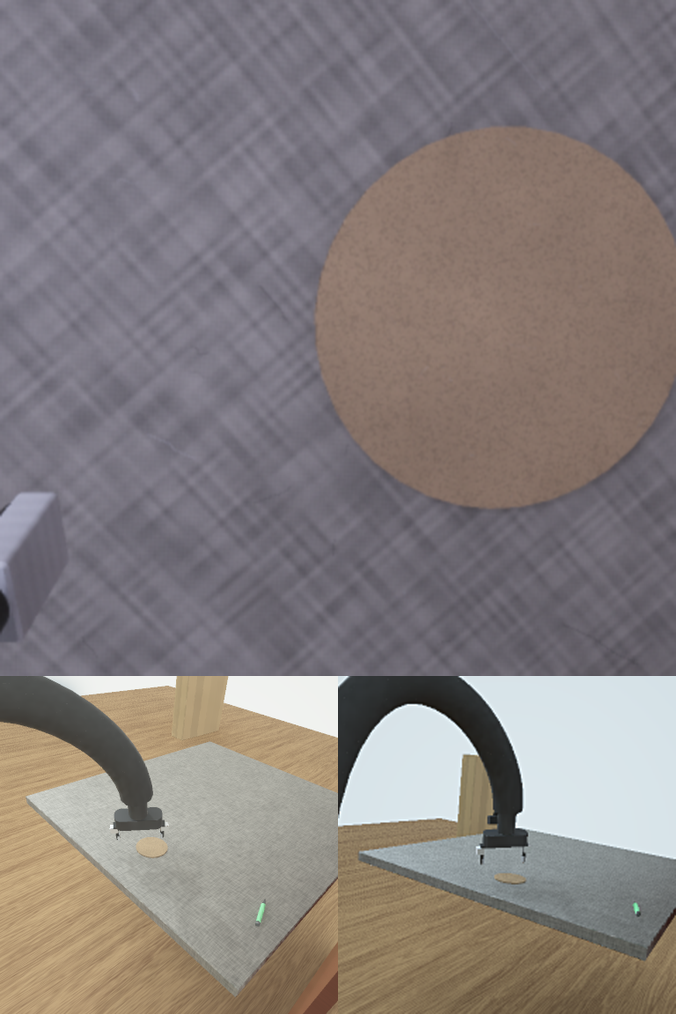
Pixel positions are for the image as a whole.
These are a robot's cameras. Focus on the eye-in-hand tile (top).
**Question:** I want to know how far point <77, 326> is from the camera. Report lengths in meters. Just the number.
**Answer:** 0.144

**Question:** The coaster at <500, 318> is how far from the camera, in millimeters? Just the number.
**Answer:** 149

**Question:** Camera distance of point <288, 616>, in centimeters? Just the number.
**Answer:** 15.7

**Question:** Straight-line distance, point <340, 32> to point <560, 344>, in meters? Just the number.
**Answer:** 0.088

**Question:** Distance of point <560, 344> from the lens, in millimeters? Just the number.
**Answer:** 151

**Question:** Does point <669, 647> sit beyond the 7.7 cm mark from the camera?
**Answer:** yes

